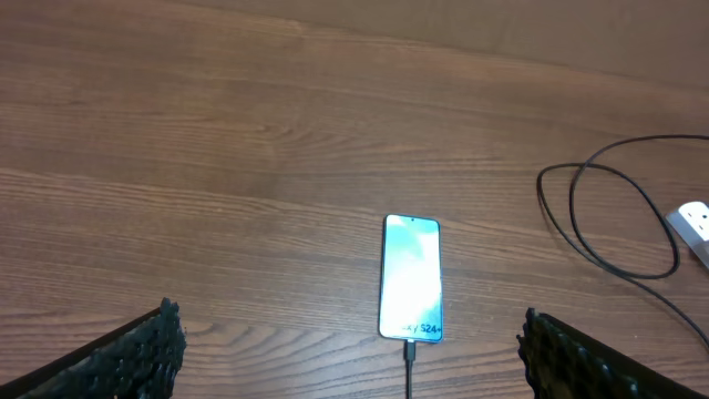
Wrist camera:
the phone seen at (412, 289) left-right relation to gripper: Right.
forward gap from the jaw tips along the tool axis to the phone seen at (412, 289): 10.9 inches.
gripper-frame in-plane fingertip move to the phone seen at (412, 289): Right: 2.7 inches / down: 8.6 inches.
